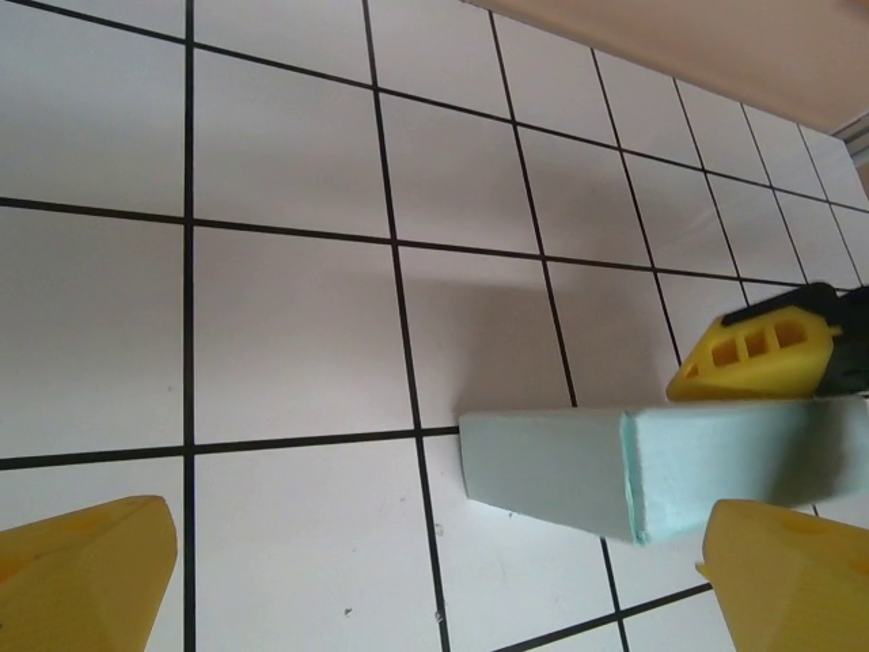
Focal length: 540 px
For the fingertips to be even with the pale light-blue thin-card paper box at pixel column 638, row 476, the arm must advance 6.2 centimeters.
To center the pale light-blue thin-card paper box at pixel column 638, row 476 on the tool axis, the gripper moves 6.3 centimeters right and 4.4 centimeters down.
